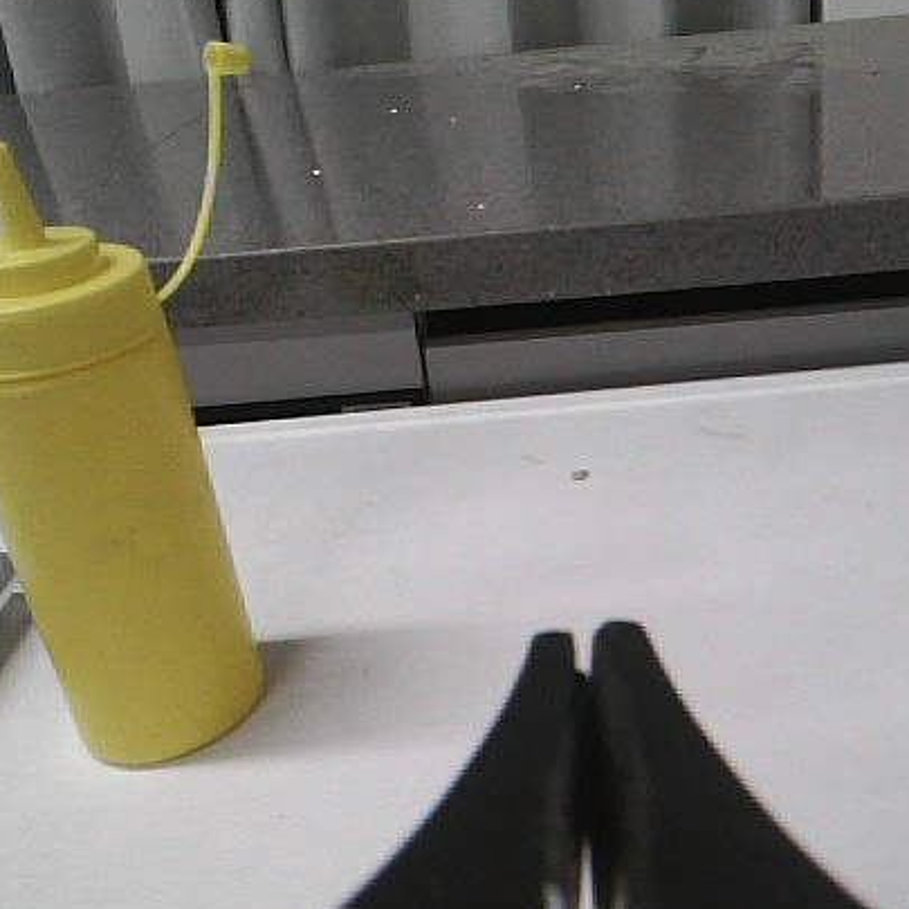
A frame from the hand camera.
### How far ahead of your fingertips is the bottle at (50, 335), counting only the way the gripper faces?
About 19.2 centimetres.

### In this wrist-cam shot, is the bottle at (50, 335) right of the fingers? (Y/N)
N

